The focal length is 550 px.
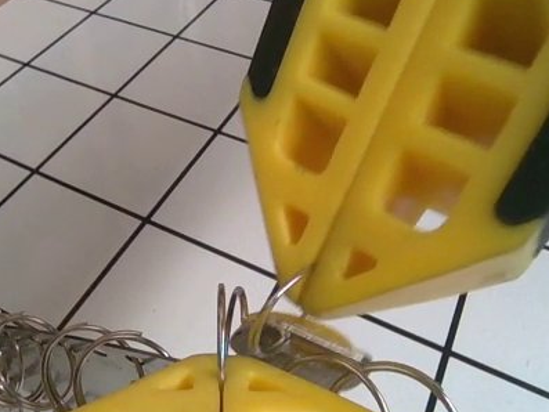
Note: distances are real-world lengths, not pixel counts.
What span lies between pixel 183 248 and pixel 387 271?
27.9cm

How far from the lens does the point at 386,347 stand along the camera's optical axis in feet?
1.03

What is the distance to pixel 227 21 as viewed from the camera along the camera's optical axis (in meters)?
0.53

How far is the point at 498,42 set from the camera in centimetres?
7.9

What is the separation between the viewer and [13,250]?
1.121 feet

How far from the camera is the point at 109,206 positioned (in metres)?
0.37

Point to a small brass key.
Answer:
(313, 336)

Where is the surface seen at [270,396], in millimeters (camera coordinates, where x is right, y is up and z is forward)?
(-1, -27, 78)

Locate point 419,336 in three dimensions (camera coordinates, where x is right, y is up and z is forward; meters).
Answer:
(0.081, -0.073, 0.321)

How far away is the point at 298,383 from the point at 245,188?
30.8 centimetres

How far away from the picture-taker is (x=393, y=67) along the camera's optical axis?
0.08 metres

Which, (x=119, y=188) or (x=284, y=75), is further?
(x=119, y=188)

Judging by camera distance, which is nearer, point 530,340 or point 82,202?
point 530,340

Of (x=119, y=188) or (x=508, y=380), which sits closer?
(x=508, y=380)

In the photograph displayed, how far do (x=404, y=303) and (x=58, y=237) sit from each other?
0.992ft

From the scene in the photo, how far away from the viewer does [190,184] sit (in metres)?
0.39

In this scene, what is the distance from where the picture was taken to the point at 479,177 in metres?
0.07

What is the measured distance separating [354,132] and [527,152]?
2.3 centimetres
